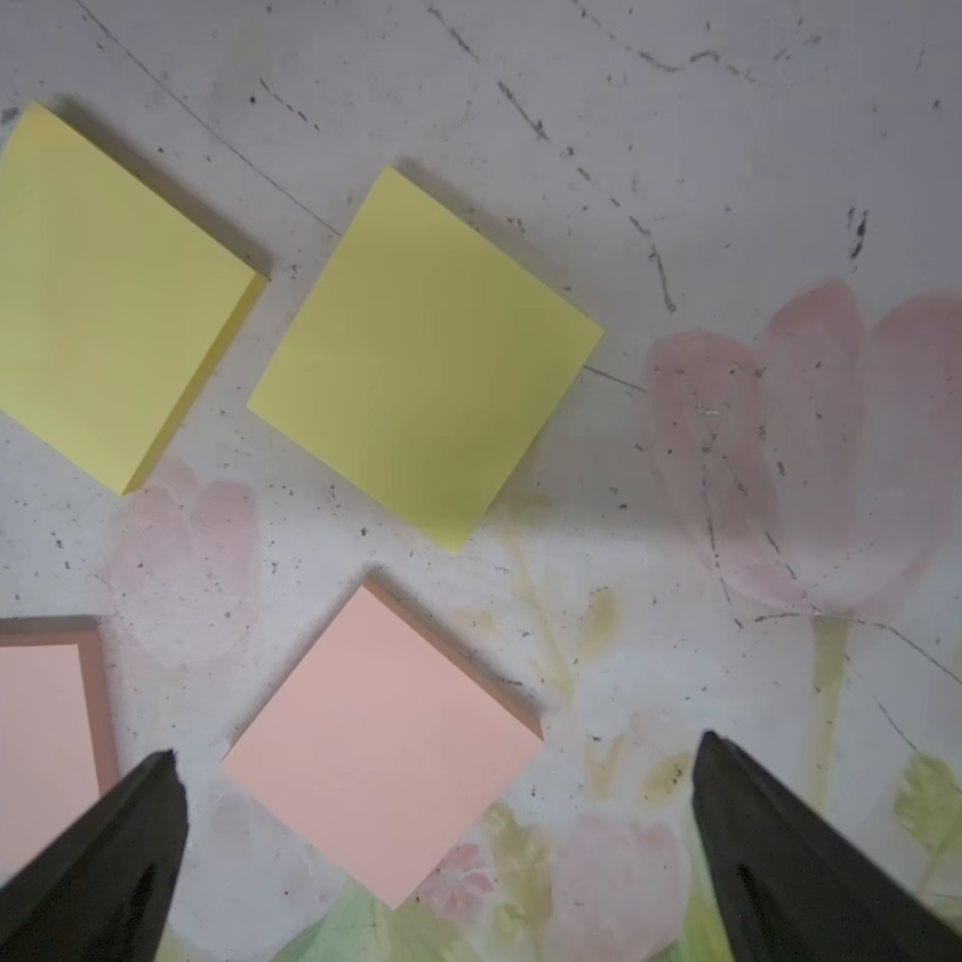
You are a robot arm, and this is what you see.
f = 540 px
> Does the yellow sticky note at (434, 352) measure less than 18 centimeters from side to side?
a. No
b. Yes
b
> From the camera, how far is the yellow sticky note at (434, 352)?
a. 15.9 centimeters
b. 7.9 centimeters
a
